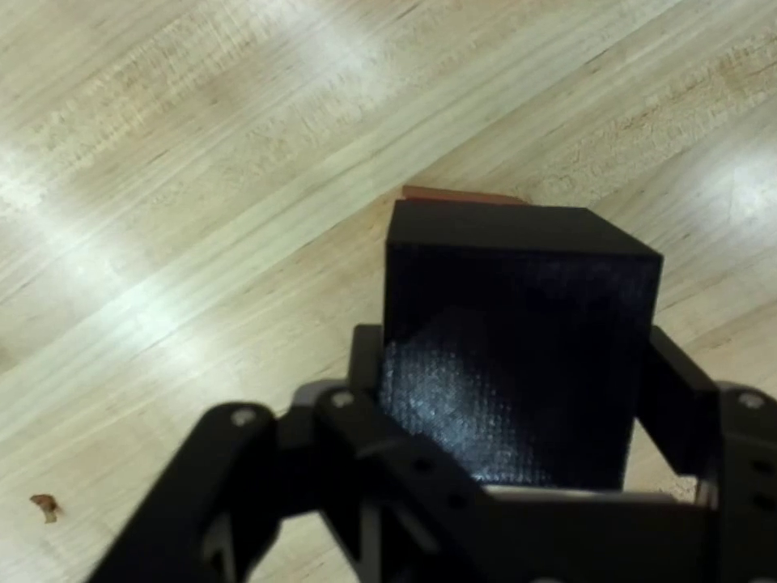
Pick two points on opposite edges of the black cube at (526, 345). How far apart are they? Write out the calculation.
Physical size: about 6.3 cm
Edges: (382, 333), (641, 355)
Size in pixels = sqrt((641 - 382)^2 + (355 - 333)^2) = 260 px
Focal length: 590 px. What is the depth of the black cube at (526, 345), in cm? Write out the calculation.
Distance from the camera = focal length * physical size / size in pixels = 590 * 6.3 / 260 = 14.3 cm
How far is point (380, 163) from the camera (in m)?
0.257
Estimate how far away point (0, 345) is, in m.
0.282
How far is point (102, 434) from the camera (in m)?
0.294
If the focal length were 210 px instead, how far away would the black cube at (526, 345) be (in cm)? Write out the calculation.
Distance from the camera = focal length * physical size / size in pixels = 210 * 6.3 / 260 = 5.1 cm
